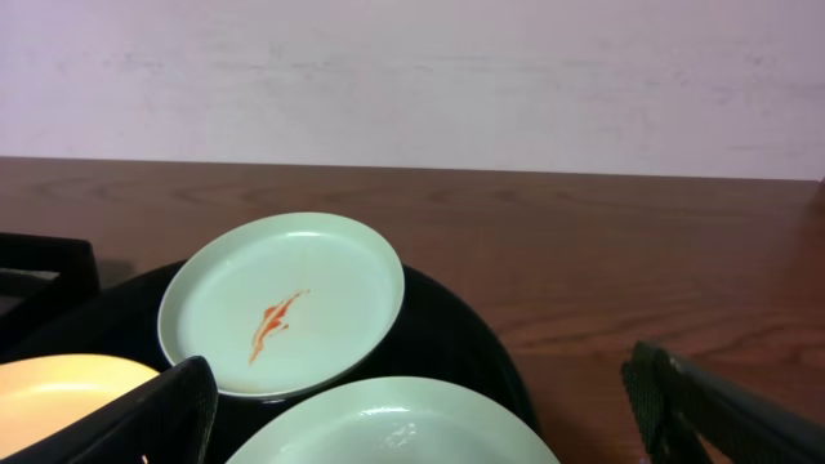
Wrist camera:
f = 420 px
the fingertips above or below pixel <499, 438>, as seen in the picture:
above
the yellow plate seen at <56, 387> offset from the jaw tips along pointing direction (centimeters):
12.4
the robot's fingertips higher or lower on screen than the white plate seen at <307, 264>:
lower
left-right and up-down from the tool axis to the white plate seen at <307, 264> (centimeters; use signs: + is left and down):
[8.9, 10.6]
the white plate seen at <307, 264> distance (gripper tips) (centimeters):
28.1
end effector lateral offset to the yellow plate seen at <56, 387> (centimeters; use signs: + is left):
22.4
